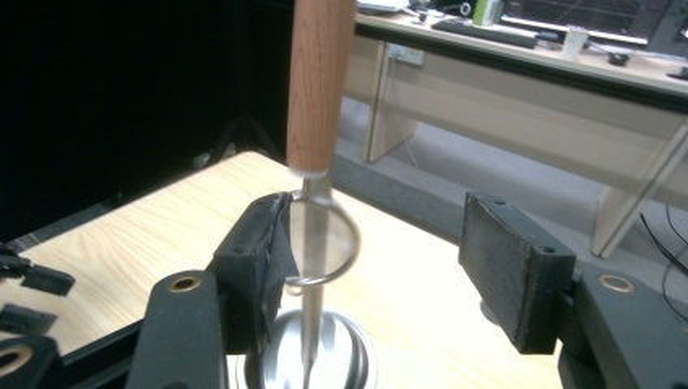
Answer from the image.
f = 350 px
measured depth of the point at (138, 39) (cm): 115.0
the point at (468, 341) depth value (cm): 41.6
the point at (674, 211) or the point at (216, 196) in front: point at (216, 196)
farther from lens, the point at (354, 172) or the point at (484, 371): point at (354, 172)
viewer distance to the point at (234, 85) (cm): 151.5
